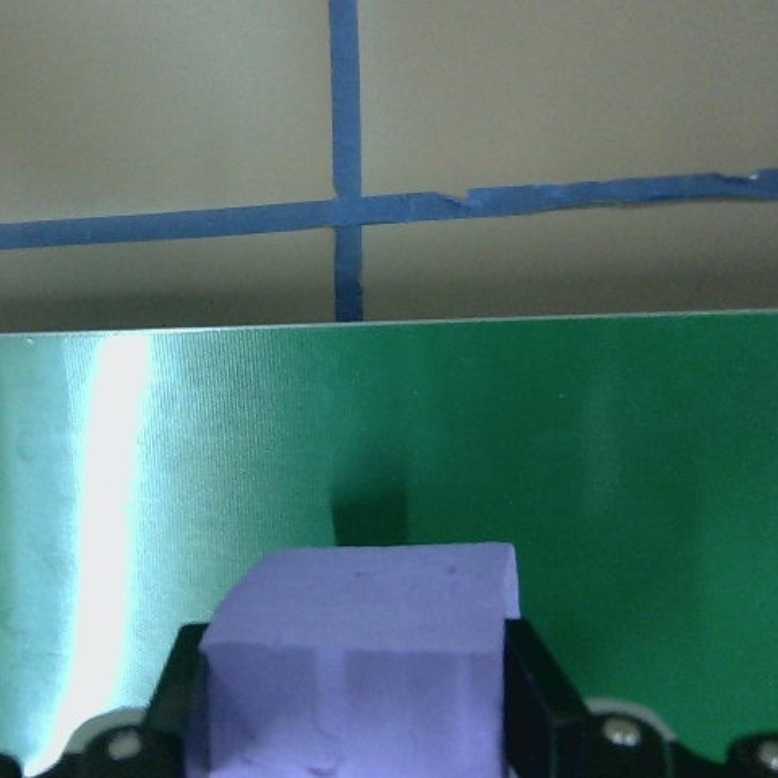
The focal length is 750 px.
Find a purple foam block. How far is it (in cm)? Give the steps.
Pixel: (354, 660)
Opposite edges: (206, 661), (501, 661)
Span in the image = 501 − 206 = 295 px
True span ≈ 5.2 cm
Depth = focal length × true span / span in the image = 750 × 5.2 / 295 = 13.2 cm
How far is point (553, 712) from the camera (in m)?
0.119
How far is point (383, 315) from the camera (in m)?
0.268
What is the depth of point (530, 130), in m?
0.251
